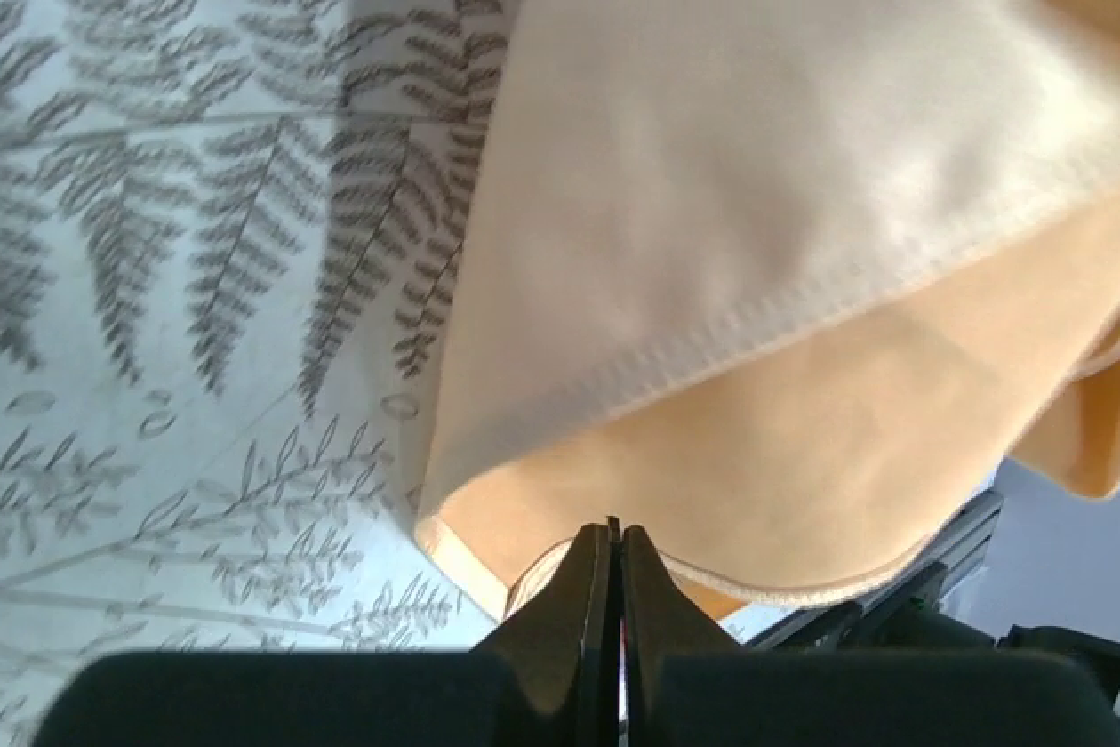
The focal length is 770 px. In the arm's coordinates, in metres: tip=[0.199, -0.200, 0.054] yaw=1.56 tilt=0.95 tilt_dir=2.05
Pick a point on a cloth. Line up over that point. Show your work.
Cloth: pixel (836, 205)
Going straight down, the gripper lands at: (487, 469)
Error right in the image ~ 0.021 m
Error up in the image ~ 0.062 m
Image right, in the arm's axes = (cos(yaw), sin(yaw)) = (cos(1.56), sin(1.56)) = (0.011, 1.000)
Image up, in the arm's axes = (-sin(yaw), cos(yaw)) = (-1.000, 0.011)
Move = error right * image right + error up * image up = 0.021 * (0.011, 1.000) + 0.062 * (-1.000, 0.011) = (-0.062, 0.022) m
Target = tip + move = (0.199, -0.200) + (-0.062, 0.022) = (0.137, -0.178) m
Distance to move = sqrt((-0.062)**2 + 0.022**2) = 0.066 m
Lined up before moving (within 0.02 m)? 0.066 >= 0.02, so no
